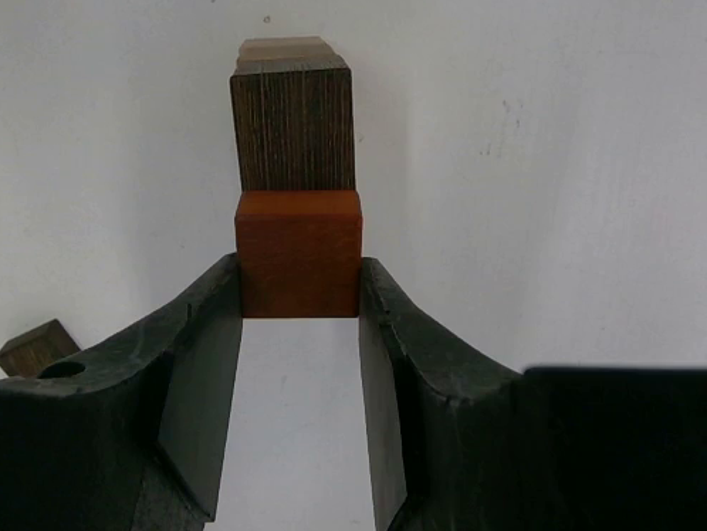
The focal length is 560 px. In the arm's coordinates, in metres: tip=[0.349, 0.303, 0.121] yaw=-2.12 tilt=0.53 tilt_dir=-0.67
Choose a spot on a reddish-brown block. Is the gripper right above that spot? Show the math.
Reddish-brown block: pixel (298, 254)
Where the gripper would land: (300, 268)
Error right in the picture ≈ 0.000 m
Error up in the picture ≈ 0.010 m
Picture right, in the arm's axes = (cos(yaw), sin(yaw)) = (cos(-2.12), sin(-2.12)) = (-0.522, -0.853)
Picture up, in the arm's axes = (-sin(yaw), cos(yaw)) = (0.853, -0.522)
Move = error right * picture right + error up * picture up = 0.000 * (-0.522, -0.853) + 0.010 * (0.853, -0.522) = (0.009, -0.005) m
New position = tip + move = (0.349, 0.303) + (0.009, -0.005) = (0.358, 0.298) m
Length of the move = sqrt(0.009^2 + (-0.005)^2) = 0.010 m
Lined up (within 0.02 m)? 0.010 < 0.02, so yes
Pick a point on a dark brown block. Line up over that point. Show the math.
Dark brown block: pixel (293, 127)
Where the gripper would land: (300, 268)
Error right in the picture ≈ -0.001 m
Error up in the picture ≈ 0.038 m
Picture right, in the arm's axes = (cos(yaw), sin(yaw)) = (cos(-2.12), sin(-2.12)) = (-0.522, -0.853)
Picture up, in the arm's axes = (-sin(yaw), cos(yaw)) = (0.853, -0.522)
Move = error right * picture right + error up * picture up = -0.001 * (-0.522, -0.853) + 0.038 * (0.853, -0.522) = (0.033, -0.019) m
New position = tip + move = (0.349, 0.303) + (0.033, -0.019) = (0.382, 0.284) m
Length of the move = sqrt(0.033^2 + (-0.019)^2) = 0.038 m
Lined up before moving (within 0.02 m)? 0.038 >= 0.02, so no
